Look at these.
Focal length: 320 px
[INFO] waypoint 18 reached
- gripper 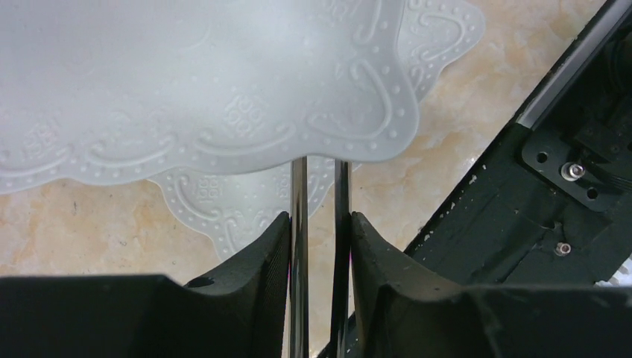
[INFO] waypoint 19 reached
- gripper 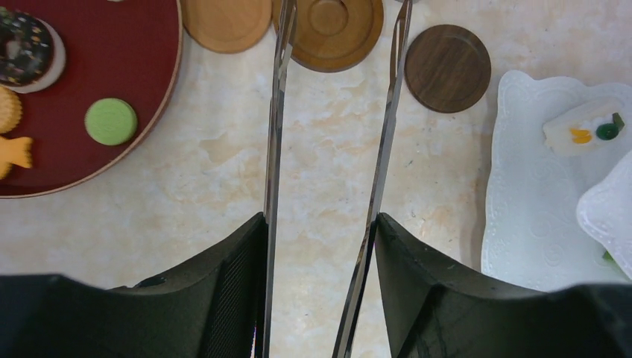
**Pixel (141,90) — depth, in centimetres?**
31.0cm

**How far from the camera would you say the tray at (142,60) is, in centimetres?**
31.1cm

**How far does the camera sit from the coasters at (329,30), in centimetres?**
31.8cm

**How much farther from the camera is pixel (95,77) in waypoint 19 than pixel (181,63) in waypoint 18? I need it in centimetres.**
19.7cm

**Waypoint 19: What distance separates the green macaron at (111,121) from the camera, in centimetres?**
30.1cm

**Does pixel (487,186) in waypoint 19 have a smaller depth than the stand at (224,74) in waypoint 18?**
no

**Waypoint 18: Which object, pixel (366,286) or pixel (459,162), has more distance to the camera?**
pixel (459,162)

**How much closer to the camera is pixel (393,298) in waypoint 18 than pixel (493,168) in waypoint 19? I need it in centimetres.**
25.2cm

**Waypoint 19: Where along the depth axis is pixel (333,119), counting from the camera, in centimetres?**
32.4cm

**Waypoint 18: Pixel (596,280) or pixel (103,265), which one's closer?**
pixel (596,280)

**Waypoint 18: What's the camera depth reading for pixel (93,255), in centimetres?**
26.5cm

